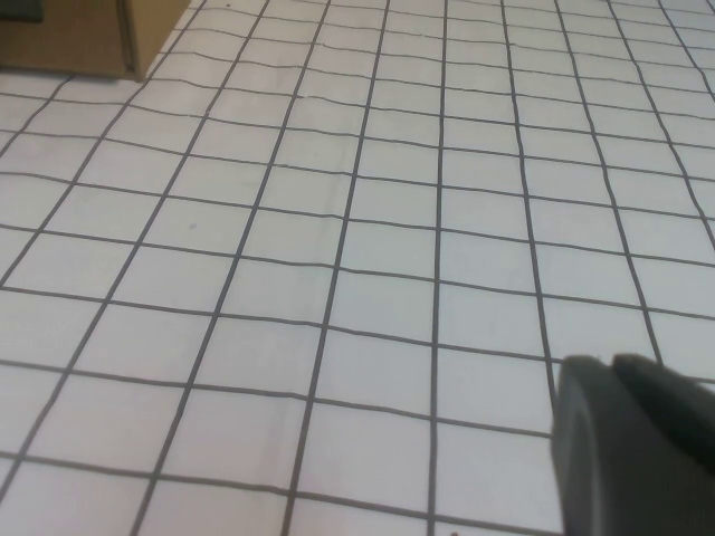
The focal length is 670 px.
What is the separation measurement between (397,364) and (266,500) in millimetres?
78

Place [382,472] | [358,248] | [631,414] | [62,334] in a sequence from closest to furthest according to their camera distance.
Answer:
[631,414] < [382,472] < [62,334] < [358,248]

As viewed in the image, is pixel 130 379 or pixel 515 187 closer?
pixel 130 379

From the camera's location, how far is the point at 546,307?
1.014 ft

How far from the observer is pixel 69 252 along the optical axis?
315 millimetres

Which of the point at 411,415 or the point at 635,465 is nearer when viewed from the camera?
the point at 635,465

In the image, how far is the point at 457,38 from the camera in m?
0.521

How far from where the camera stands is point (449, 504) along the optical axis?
23.4 centimetres

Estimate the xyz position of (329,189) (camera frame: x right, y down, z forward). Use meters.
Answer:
(-0.011, -0.047, 0.365)

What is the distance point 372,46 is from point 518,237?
226 millimetres

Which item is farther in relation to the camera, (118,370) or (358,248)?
(358,248)

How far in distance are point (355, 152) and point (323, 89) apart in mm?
76

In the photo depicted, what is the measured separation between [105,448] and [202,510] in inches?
1.74

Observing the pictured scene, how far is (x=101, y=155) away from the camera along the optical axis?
0.375m

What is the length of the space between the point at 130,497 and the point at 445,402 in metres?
0.120

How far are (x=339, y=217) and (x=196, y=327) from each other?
0.331ft

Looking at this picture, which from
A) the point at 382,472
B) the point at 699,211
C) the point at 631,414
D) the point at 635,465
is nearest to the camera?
the point at 635,465

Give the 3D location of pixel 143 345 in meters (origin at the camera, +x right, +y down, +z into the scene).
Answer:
(-0.084, 0.029, 0.277)

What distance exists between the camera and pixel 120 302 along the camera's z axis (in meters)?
0.294

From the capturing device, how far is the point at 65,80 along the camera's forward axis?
431mm

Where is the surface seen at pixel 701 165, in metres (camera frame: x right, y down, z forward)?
(0.211, -0.066, 0.407)

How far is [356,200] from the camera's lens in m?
0.360

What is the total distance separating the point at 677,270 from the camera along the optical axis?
0.334 meters
